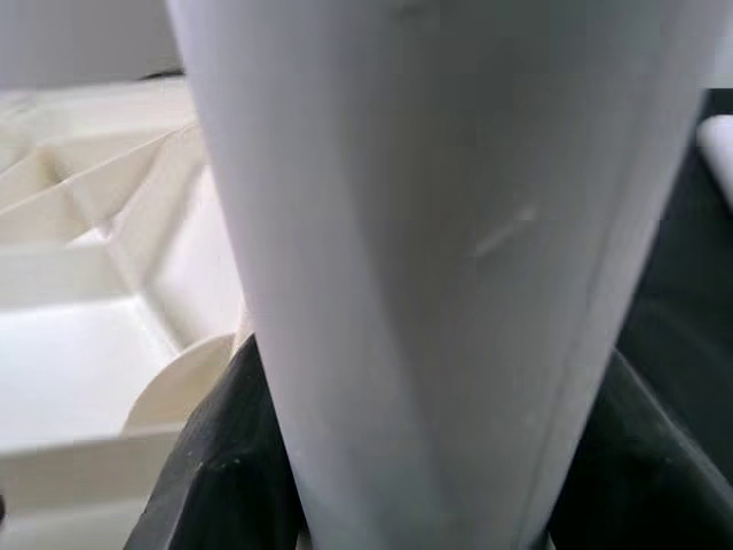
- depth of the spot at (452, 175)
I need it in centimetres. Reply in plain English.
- The estimated depth of the spot at (452, 175) from the camera is 4.8 cm.
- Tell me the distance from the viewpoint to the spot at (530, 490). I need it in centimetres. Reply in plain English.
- The spot at (530, 490) has a depth from the camera of 5.6 cm.
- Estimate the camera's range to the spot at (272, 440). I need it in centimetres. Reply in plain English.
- The camera is separated from the spot at (272, 440) by 5.8 cm.
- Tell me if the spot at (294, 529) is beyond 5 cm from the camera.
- Yes.
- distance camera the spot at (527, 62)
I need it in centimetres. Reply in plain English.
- Relative to the camera, the spot at (527, 62) sits at a depth of 4.3 cm.
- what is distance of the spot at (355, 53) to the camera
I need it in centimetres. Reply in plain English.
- The camera's distance to the spot at (355, 53) comes out to 4.3 cm.
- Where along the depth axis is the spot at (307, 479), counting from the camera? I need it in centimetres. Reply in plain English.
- The estimated depth of the spot at (307, 479) from the camera is 6.0 cm.
